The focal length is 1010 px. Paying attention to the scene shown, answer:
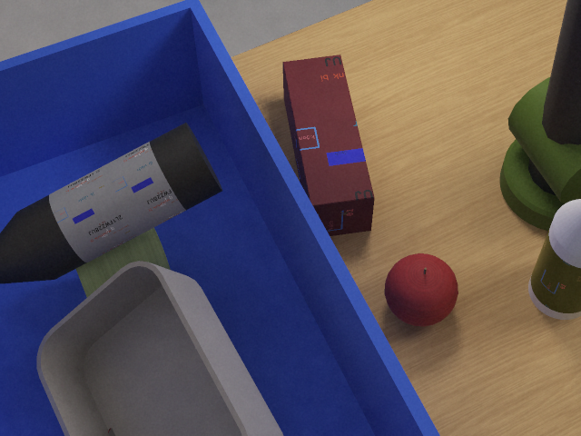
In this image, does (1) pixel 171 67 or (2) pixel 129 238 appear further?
(1) pixel 171 67

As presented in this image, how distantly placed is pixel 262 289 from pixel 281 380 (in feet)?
0.355

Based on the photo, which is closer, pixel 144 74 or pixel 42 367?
pixel 42 367

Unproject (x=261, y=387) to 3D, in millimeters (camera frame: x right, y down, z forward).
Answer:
(-29, 174, 1035)

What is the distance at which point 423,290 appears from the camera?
1019mm

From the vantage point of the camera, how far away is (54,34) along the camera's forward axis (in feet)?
7.245

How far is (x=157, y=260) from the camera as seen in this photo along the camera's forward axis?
40.97 inches

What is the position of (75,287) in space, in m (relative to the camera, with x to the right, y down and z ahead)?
(-0.234, 0.076, 1.100)

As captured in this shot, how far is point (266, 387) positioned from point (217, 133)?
33.1 centimetres

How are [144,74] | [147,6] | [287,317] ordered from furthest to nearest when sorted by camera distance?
[147,6], [144,74], [287,317]

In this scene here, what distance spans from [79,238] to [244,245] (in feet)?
0.745

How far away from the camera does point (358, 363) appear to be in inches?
37.79

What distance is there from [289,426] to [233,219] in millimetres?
254

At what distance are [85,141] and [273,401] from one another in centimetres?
39.5

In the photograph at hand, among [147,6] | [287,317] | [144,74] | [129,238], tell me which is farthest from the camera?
[147,6]

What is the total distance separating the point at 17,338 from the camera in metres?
1.068

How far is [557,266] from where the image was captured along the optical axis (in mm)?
1001

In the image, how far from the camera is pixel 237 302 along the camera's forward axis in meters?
1.087

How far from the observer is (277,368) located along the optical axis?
104.6 centimetres

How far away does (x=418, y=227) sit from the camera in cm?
113.8

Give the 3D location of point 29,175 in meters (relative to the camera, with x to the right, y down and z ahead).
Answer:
(-0.306, -0.049, 1.180)

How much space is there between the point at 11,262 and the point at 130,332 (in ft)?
0.465

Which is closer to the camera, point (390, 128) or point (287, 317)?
point (287, 317)
